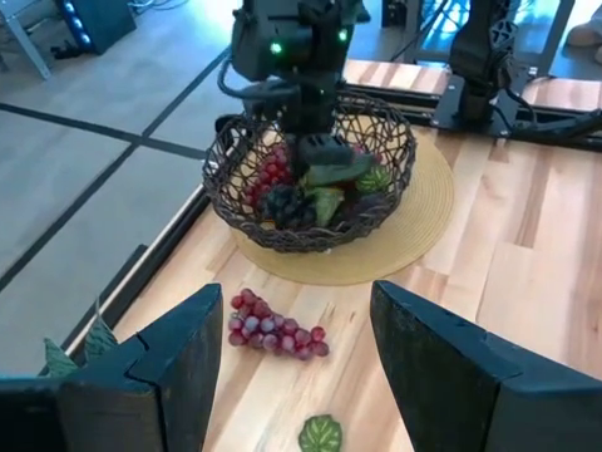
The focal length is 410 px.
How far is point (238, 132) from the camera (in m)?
0.78
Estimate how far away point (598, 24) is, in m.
1.94
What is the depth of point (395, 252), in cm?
58.0
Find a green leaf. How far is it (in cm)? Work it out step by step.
Pixel: (322, 433)
Endpoints: (301, 433), (341, 433)
Apparent span = 341 - 301 = 40 px
True span: about 4.4 cm
Depth = focal length * true span / apparent span = 410 * 4.4 / 40 = 45.1 cm
